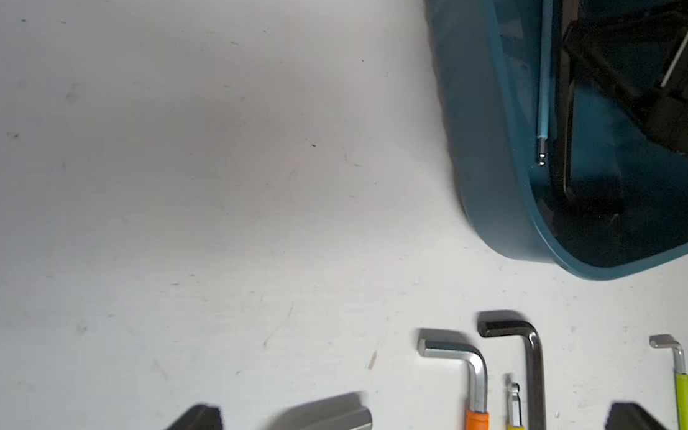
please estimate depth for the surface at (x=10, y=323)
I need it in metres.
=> 0.170 metres from the camera.
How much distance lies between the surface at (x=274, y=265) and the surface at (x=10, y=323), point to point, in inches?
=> It comes to 3.5 inches.
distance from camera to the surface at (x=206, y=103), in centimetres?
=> It's roughly 19.7 centimetres from the lens.
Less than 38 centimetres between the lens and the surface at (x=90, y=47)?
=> Yep.
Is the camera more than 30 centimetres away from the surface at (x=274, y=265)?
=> Nope.
